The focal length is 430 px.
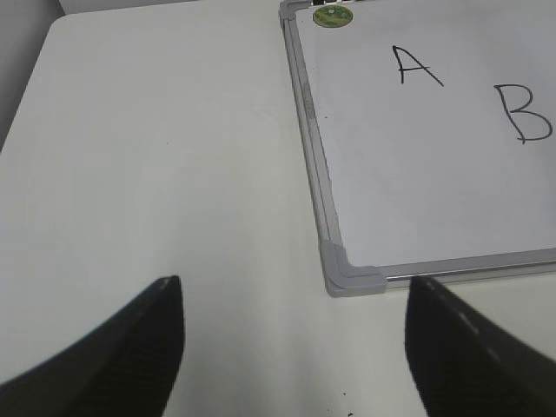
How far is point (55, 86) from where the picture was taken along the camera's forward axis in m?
0.55

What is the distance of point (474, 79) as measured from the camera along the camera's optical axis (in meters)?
0.51

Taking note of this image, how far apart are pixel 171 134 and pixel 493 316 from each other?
1.203 feet

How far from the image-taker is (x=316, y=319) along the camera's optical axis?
35.1 centimetres

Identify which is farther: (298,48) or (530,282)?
(298,48)

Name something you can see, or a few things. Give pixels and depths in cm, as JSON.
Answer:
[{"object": "white table", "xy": [157, 156], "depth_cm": 46.8}]

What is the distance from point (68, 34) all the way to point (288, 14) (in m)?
0.32

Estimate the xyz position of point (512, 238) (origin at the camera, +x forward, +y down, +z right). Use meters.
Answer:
(0.379, 0.039, 0.206)

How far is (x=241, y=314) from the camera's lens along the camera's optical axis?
1.171 ft

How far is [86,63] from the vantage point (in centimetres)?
57.4

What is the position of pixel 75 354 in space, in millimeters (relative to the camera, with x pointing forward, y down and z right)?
(78, 29, -37)

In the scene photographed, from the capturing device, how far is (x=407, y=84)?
50.8cm

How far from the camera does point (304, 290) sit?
36.7 centimetres

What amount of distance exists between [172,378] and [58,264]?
33.0 centimetres

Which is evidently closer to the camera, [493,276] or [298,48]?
[493,276]

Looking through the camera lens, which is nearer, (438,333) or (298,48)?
(438,333)

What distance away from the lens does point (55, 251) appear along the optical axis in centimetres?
40.2

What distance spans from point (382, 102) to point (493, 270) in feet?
0.73
